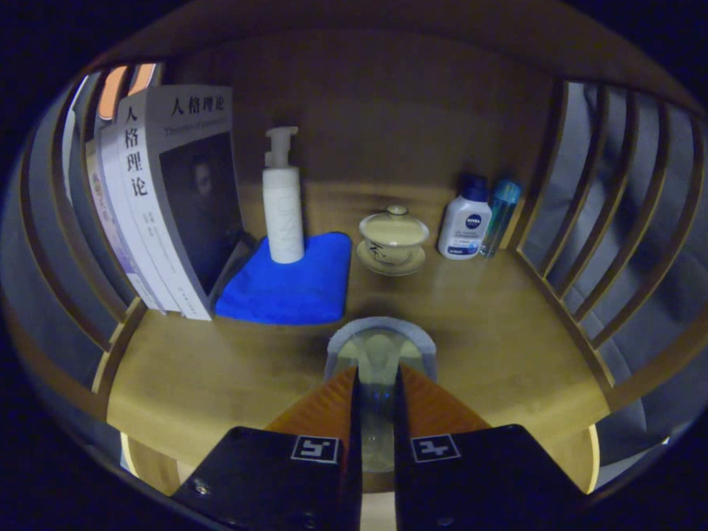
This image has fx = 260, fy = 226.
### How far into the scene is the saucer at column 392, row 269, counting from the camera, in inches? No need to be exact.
12 in

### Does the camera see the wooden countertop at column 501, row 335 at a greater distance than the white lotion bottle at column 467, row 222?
no

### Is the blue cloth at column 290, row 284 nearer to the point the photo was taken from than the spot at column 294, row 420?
no

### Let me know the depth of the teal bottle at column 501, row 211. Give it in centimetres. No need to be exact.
30 cm

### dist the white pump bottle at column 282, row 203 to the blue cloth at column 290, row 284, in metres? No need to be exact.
0.10 m

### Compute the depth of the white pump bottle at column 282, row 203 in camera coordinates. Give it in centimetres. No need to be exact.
27 cm

